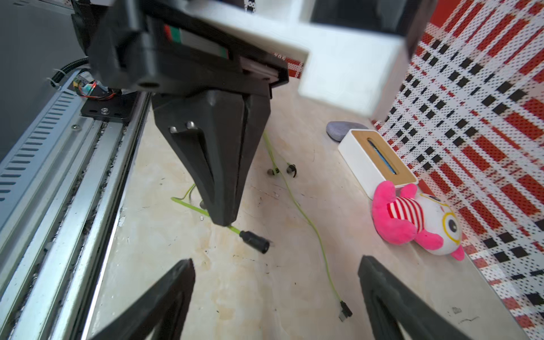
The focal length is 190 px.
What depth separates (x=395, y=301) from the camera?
0.069 meters

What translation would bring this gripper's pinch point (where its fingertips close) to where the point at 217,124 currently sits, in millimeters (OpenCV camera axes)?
(-31, -72, 6)

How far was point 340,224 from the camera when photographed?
0.388 metres

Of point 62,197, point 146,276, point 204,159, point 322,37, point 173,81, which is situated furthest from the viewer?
point 62,197

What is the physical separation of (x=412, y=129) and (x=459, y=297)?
0.454 meters

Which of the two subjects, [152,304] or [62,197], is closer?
[152,304]

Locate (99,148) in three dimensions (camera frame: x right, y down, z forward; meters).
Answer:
(-0.292, -0.030, 0.317)

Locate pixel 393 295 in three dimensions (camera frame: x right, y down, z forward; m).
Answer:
(0.044, 0.044, 0.070)

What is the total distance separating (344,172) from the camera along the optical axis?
0.495 metres

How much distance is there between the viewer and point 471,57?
0.499m

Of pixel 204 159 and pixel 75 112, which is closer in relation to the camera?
pixel 204 159

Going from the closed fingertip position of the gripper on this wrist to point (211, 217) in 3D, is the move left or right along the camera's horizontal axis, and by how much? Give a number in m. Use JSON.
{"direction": "left", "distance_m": 0.044}

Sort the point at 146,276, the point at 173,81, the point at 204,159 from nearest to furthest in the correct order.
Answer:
the point at 173,81
the point at 204,159
the point at 146,276

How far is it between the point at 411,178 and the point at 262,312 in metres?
0.439

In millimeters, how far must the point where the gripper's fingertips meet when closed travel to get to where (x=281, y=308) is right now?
214

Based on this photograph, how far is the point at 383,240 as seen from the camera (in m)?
0.399

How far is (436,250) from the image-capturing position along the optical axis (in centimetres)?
37.0

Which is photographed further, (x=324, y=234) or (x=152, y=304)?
(x=324, y=234)

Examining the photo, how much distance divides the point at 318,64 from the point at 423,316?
0.083m

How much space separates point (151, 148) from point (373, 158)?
1.566 feet

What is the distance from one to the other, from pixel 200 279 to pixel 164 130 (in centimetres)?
20.5

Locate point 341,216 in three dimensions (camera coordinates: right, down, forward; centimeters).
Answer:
(14.3, 9.6, 40.2)

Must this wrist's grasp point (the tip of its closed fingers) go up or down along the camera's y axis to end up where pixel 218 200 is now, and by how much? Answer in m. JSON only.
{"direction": "up", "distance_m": 0.030}

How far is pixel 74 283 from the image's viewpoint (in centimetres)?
21.1

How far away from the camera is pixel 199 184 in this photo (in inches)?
5.14

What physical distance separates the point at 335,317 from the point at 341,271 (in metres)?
0.067

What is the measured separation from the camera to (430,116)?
1.928 ft
